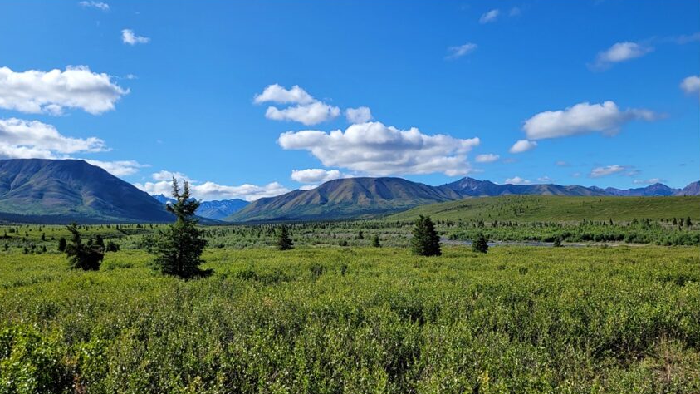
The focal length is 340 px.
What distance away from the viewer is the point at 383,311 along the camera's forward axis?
9.99 meters

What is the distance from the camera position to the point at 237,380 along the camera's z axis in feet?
20.5

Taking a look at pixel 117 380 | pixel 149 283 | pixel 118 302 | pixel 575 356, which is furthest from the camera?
pixel 149 283

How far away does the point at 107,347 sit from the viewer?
7090mm

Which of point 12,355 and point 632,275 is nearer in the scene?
point 12,355

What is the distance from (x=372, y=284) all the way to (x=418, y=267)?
36.4 feet

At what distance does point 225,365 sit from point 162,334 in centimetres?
258

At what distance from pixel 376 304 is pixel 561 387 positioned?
6.44 metres

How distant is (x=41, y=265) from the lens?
29076 millimetres

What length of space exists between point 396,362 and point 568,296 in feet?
26.1

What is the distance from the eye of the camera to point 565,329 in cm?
875

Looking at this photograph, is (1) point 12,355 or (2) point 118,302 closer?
(1) point 12,355

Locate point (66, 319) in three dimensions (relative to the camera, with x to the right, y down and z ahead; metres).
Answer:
(-7.29, 3.15, 8.71)

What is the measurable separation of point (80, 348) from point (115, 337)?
34.5 inches

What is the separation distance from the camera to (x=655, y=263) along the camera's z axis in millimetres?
26479

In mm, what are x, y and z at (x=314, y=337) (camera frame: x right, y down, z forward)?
(-796, 3101, 7576)

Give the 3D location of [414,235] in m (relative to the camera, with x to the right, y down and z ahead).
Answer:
(7.90, 4.73, 42.05)

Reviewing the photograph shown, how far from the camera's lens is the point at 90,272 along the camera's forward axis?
23.5 metres

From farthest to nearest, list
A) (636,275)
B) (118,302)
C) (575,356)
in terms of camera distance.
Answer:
(636,275)
(118,302)
(575,356)

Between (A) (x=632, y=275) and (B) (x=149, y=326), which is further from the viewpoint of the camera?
(A) (x=632, y=275)

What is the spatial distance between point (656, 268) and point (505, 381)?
912 inches

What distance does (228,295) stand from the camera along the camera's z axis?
43.9ft

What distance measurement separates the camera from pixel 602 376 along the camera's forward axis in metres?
6.71
